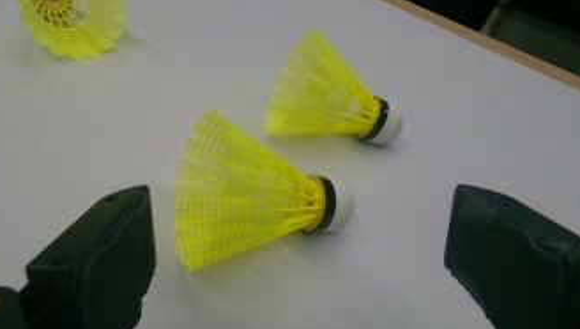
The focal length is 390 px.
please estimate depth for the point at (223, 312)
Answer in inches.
6.0

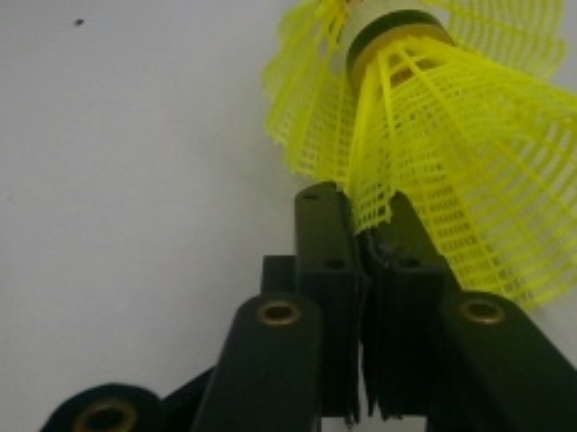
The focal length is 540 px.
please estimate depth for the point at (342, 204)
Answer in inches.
3.6

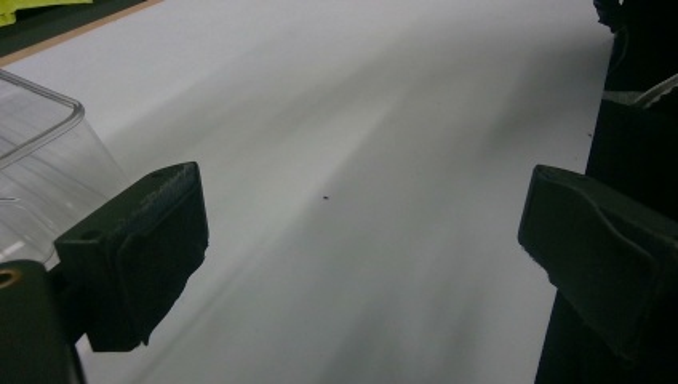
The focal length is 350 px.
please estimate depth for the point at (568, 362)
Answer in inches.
4.9

